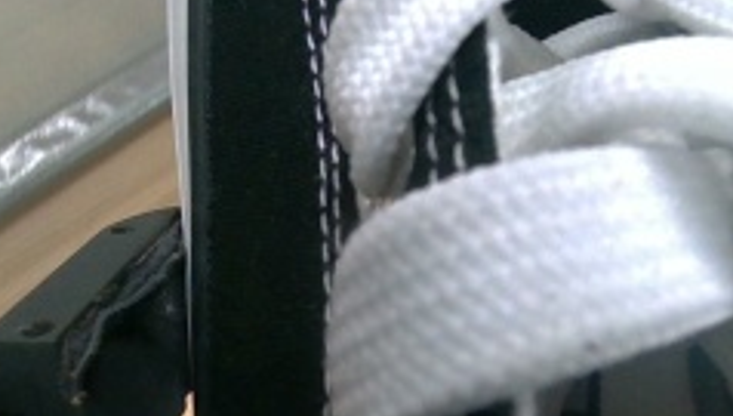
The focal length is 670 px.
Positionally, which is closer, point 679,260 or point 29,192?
point 679,260

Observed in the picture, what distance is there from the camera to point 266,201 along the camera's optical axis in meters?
0.08

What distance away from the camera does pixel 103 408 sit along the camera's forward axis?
75 mm

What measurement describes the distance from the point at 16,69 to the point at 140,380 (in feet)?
0.81

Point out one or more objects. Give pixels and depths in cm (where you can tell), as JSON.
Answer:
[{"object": "laces", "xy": [617, 226]}, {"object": "black canvas", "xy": [244, 272], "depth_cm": 8.4}]

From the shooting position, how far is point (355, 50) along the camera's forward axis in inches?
2.49

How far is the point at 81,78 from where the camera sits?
11.45 inches

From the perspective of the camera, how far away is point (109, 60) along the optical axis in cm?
29.7

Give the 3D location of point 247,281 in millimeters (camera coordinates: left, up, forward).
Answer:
(15, -9, 84)

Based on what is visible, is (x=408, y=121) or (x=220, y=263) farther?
(x=220, y=263)

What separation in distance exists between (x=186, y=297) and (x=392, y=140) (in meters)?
0.04

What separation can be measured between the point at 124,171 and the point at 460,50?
0.804 ft

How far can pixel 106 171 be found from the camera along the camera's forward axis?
11.00 inches

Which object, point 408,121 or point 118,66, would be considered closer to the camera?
point 408,121

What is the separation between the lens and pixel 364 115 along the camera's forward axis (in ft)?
0.20

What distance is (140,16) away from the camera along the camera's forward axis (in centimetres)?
30.9

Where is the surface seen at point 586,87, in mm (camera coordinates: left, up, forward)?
(-19, 10, 57)
